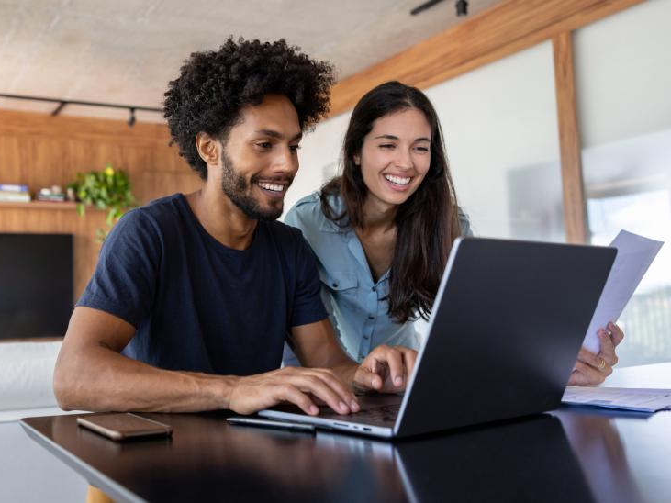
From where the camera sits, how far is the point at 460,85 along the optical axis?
4.82m

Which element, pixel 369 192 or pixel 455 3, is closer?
pixel 369 192

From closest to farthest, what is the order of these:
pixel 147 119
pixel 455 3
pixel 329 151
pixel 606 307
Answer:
pixel 606 307, pixel 455 3, pixel 329 151, pixel 147 119

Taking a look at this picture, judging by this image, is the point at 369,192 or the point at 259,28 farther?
the point at 259,28

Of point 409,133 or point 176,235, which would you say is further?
point 409,133

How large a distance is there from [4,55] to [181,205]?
4.39 meters

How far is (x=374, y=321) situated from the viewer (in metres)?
2.05

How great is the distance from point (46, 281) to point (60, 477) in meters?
5.27

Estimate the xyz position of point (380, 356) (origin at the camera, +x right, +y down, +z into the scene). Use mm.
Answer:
(73, 172, 1202)

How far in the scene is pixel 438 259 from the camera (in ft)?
6.57

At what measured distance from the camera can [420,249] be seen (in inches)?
79.2

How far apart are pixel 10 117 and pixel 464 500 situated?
7.23 meters

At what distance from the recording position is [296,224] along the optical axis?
2050 millimetres

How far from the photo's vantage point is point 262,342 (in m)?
1.55

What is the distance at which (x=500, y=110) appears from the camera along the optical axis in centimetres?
445

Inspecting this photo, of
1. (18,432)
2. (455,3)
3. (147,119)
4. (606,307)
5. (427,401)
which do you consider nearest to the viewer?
(427,401)

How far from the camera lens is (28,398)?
81.9 inches

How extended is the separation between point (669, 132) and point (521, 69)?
1.08 meters

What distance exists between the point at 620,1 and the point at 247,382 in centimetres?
340

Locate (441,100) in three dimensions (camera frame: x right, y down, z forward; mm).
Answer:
(715, -1023, 4991)

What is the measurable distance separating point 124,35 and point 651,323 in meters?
3.65

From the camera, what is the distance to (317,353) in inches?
63.4

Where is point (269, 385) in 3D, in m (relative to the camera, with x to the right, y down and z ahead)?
(-0.09, 0.18, 1.00)
